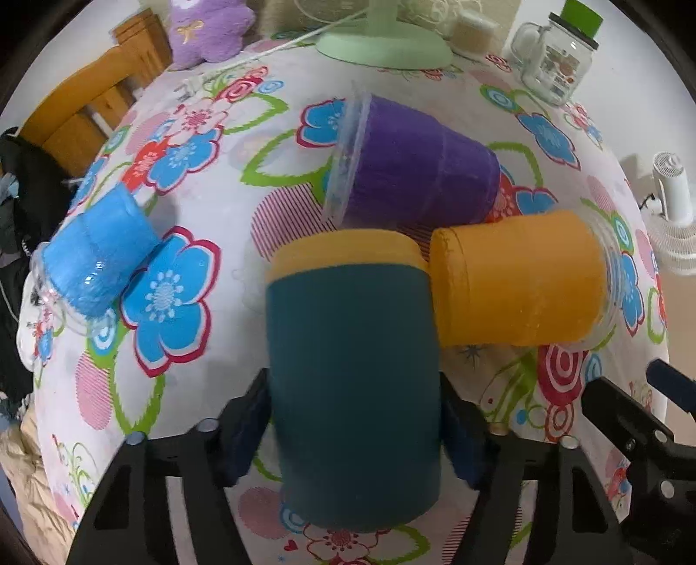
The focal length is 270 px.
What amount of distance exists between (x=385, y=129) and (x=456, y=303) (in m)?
0.073

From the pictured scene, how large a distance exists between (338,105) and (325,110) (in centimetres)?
1.3

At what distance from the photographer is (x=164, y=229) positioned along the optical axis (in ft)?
0.496

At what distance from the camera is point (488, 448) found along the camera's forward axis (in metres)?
0.067

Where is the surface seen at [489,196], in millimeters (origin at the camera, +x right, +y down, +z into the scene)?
(66, -51, 108)

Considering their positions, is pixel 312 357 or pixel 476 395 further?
pixel 476 395

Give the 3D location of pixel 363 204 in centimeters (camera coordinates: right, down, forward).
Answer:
(0.6, -4.2, 10.8)

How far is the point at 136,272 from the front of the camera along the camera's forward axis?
0.143m

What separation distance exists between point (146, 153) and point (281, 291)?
0.240m

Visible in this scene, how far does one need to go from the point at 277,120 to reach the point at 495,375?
241 millimetres

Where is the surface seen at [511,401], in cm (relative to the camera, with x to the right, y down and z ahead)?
(9.3, 5.7, 12.6)

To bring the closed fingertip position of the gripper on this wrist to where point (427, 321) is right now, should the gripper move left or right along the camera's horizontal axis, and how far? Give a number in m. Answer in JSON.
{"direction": "right", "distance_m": 0.027}

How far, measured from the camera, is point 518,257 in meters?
0.085

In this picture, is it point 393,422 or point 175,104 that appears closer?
point 393,422

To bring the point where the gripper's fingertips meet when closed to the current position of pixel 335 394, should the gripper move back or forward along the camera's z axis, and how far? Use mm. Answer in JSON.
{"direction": "back", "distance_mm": 52}

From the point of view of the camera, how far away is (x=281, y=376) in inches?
3.48

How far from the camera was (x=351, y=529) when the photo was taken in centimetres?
7.2

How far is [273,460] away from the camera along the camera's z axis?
119 millimetres

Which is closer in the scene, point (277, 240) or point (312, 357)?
point (312, 357)

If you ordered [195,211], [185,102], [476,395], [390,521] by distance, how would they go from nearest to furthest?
1. [390,521]
2. [476,395]
3. [195,211]
4. [185,102]

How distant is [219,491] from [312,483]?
37 millimetres

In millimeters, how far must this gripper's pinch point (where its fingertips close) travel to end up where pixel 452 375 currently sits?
55

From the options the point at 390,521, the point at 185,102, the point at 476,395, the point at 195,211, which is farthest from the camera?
the point at 185,102

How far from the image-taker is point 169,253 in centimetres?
14.7

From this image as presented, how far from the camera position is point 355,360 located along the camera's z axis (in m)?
0.079

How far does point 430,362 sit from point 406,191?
0.229 feet

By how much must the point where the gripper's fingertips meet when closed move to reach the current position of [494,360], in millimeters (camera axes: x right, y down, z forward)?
(81, -2, 2)
